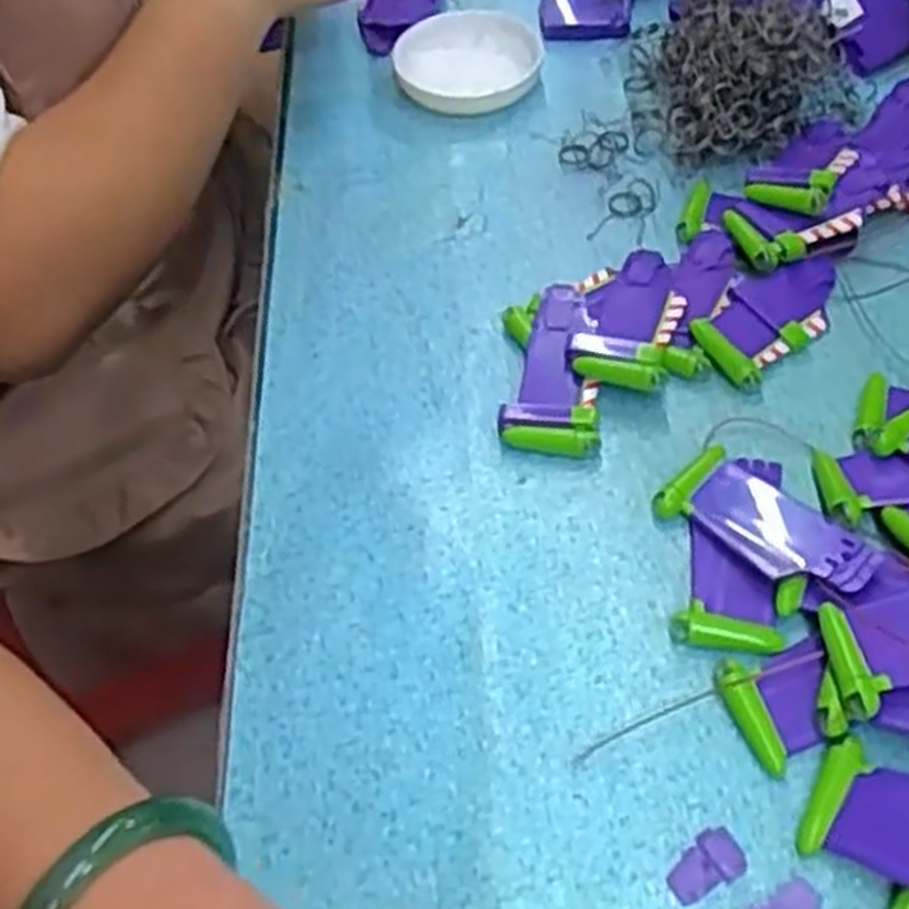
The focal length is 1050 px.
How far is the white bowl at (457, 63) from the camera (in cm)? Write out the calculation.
Endpoints: (390, 60), (542, 60)
Real size ≈ 9.7 cm
Apparent size = 542 - 390 = 152 px
Depth = focal length * real size / apparent size = 1050 * 9.7 / 152 = 67.0 cm
